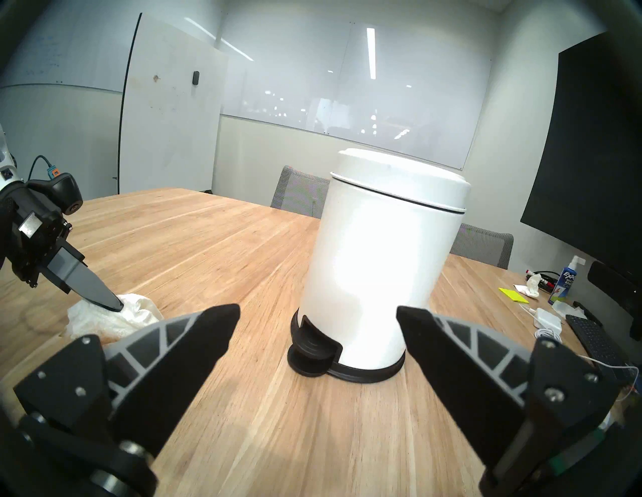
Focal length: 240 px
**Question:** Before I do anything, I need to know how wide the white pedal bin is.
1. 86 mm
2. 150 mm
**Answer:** 2.

